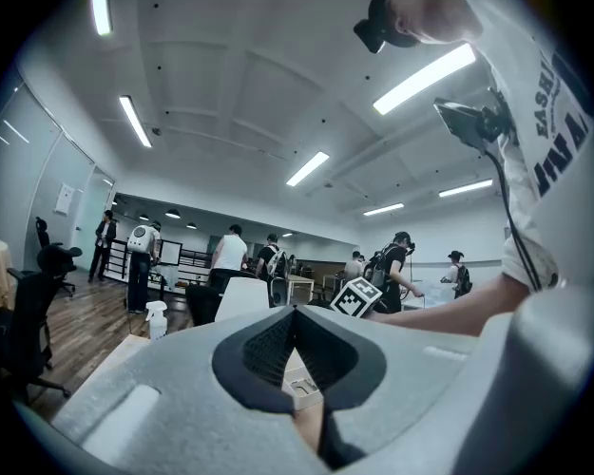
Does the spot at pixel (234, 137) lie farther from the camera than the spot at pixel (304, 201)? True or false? False.
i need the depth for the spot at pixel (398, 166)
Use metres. 2.68
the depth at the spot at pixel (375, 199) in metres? 4.18
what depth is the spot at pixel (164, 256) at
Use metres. 2.05
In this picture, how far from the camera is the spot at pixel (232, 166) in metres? 3.47
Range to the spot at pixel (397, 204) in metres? 3.13
